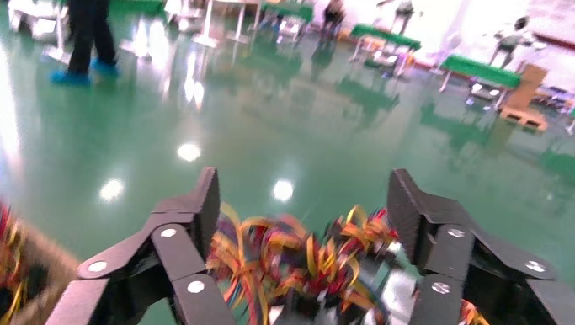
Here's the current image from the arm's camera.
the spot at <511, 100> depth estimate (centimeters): 471
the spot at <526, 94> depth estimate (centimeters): 462
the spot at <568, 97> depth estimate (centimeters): 511
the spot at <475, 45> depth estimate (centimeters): 544
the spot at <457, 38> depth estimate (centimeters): 551
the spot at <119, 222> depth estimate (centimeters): 172
